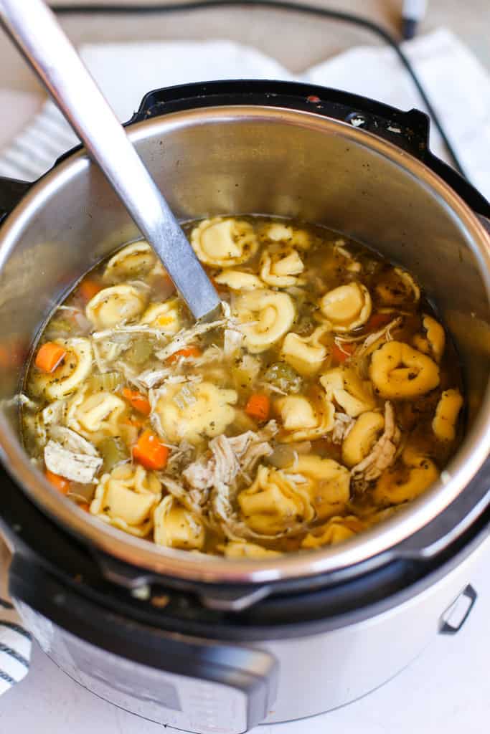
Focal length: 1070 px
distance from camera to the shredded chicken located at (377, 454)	48.5 cm
